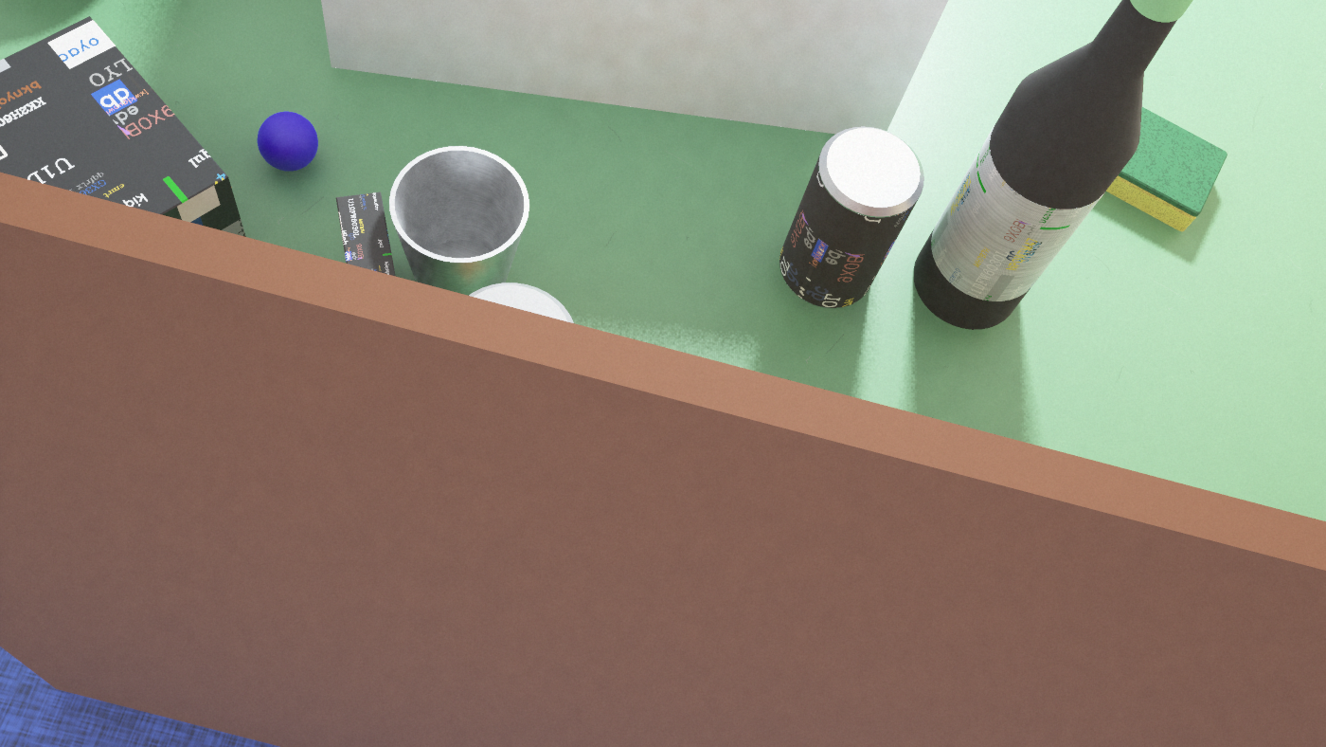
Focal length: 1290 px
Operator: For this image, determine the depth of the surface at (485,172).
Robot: About 80.3 cm.
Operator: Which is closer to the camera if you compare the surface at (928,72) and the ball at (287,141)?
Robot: The ball at (287,141), by the look of it.
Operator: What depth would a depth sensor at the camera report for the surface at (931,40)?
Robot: Looks like 99.7 cm.
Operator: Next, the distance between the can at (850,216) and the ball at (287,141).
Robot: About 36.6 cm apart.
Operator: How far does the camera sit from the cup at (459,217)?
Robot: Its depth is about 84.1 cm.
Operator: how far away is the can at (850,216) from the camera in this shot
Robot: Looks like 77.8 cm.
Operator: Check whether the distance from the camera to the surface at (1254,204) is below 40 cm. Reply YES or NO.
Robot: NO
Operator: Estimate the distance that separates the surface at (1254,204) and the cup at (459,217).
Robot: I'd say 59.0 cm.
